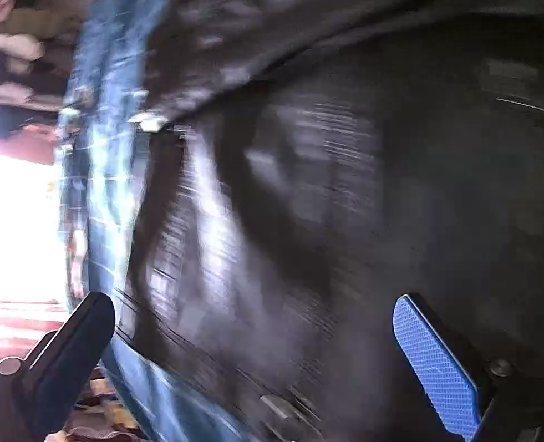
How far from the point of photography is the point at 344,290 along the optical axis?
6.69 inches

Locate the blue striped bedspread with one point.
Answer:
(106,128)

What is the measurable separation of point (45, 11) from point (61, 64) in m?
0.424

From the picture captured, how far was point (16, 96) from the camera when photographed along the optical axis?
5.689ft

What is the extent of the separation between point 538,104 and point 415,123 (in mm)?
64

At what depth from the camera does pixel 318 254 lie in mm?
186

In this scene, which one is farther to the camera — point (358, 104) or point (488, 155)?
point (358, 104)

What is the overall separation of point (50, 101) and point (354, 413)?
8.247 feet

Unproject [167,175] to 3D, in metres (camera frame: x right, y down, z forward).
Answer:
(-0.095, -0.041, 0.301)

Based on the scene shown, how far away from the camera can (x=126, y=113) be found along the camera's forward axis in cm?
45.6

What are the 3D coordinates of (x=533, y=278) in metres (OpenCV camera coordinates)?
(0.109, 0.026, 0.110)

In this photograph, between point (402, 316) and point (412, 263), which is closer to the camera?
point (402, 316)

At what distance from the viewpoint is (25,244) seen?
2286mm

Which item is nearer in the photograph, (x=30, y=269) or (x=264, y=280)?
(x=264, y=280)

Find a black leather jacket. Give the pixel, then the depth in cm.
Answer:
[389,162], 16.3 cm

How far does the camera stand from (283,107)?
21.8 centimetres

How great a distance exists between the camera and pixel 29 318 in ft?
7.941

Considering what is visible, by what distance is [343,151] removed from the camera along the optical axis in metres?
0.182

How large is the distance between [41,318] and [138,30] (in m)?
3.019
